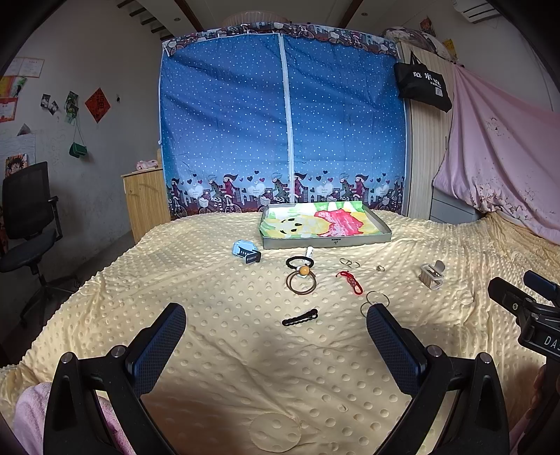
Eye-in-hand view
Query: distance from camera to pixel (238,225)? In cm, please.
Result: 67.8 cm.
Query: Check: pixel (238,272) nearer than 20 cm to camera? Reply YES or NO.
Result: NO.
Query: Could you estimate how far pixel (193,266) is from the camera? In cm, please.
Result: 43.6 cm.
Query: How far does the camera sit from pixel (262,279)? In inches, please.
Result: 15.5 in.
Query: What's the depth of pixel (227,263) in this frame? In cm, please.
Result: 44.9 cm.
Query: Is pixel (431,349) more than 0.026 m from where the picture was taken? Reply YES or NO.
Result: YES.
